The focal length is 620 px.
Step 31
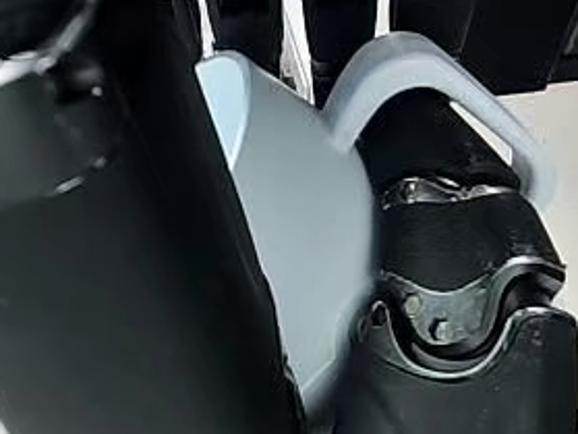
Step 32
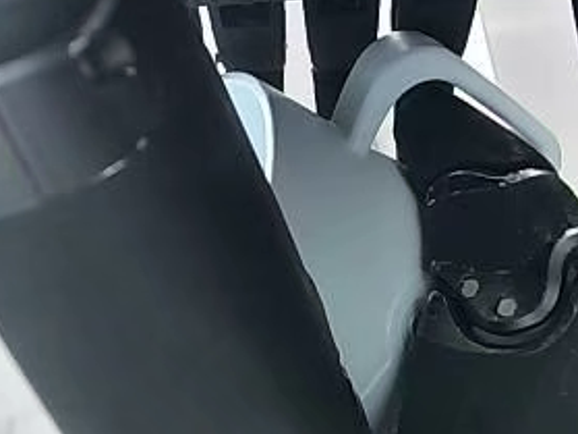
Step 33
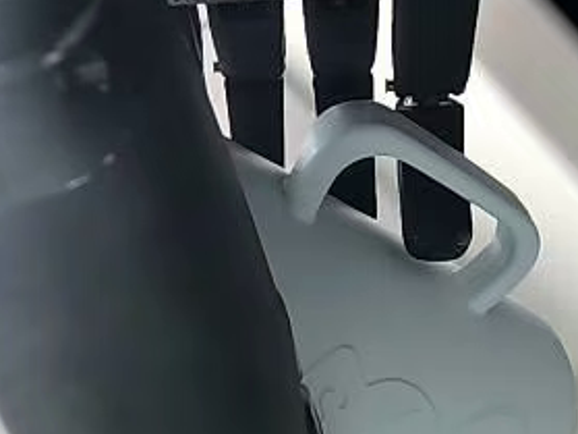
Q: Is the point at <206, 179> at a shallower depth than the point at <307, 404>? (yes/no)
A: yes
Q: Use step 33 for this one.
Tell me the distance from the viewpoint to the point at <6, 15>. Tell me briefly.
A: 5.9 centimetres or so.
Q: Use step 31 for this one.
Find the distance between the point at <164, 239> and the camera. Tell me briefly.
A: Roughly 7.4 centimetres.
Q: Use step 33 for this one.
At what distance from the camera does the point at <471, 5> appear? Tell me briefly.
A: I'd estimate 13.5 centimetres.
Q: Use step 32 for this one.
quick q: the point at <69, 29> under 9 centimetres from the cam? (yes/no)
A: yes
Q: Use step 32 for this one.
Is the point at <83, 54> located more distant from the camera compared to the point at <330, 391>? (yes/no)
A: no
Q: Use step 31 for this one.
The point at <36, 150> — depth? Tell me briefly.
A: That's 5.9 centimetres.
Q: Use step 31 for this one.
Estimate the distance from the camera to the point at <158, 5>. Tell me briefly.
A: Approximately 6.6 centimetres.
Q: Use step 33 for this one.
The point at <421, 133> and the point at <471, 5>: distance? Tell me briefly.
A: ~4.4 centimetres
